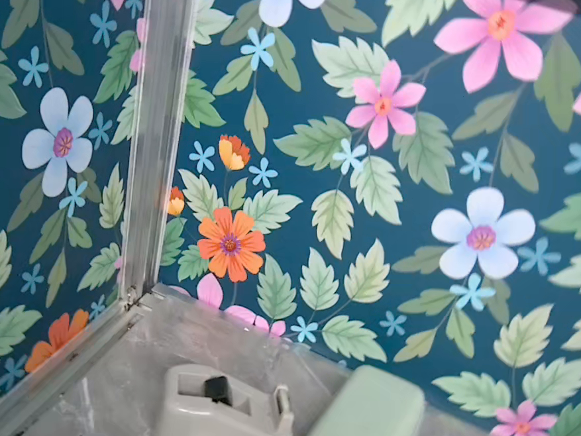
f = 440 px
Operator: How long would a straight line from the spot at [129, 358] to the spot at [287, 150] be, in millimeters?
Robot: 262 millimeters
Operator: How long would a straight line from the spot at [120, 433] to the spot at [47, 62] be, in millimeters?
Robot: 289 millimeters
Operator: How long would a straight line from the spot at [442, 428] to the spot at [362, 340] be, in millimeters?
Robot: 119 millimeters
Operator: If I'm looking through this camera, how far away is the spot at [47, 62], in millimeters?
Robot: 350 millimeters
Operator: Are the camera and the spot at [442, 428] separated by more than 200 millimeters? Return a boolean.
Robot: true
